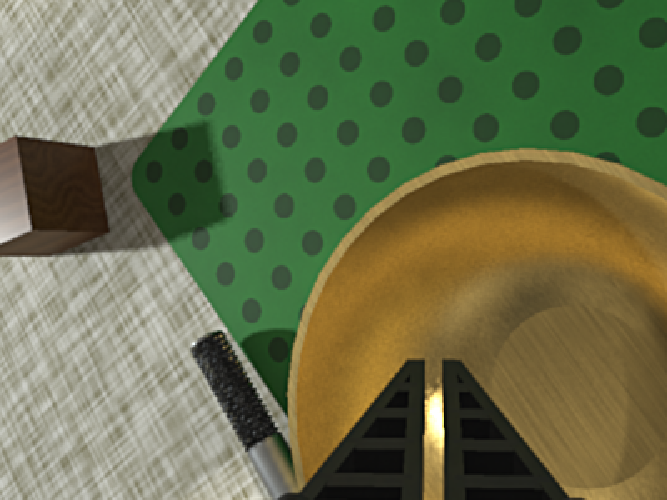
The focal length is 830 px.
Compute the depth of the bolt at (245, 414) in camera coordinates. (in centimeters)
Close to 32.7cm.
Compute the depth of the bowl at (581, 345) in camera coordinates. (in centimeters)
Close to 26.9cm.
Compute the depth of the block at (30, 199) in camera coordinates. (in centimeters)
Close to 36.4cm.
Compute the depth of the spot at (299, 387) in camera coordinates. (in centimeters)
Close to 26.4cm.
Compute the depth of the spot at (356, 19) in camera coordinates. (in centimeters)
Close to 32.2cm.
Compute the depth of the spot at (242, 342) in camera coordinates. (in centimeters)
Close to 35.1cm.
